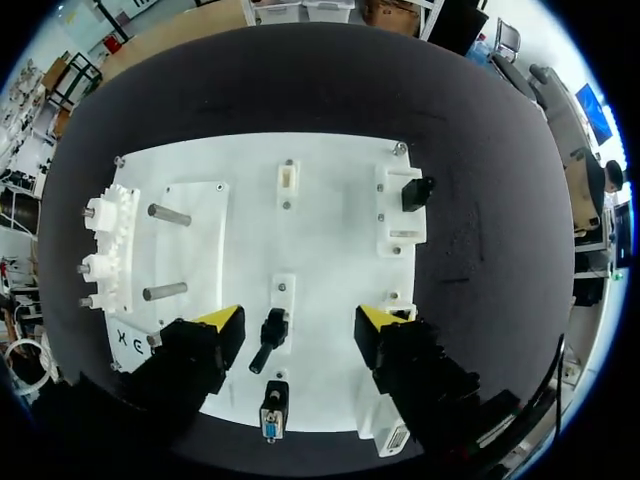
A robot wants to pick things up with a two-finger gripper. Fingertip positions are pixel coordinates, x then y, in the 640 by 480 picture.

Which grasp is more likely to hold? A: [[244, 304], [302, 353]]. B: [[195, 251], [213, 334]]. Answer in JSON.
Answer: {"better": "A", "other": "misses"}

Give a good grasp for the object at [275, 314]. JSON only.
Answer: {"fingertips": [[246, 325], [304, 337]]}

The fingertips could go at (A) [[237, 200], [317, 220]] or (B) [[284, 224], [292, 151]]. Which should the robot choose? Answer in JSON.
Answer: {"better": "B", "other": "slips"}

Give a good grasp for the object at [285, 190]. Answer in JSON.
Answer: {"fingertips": [[263, 187], [312, 187]]}

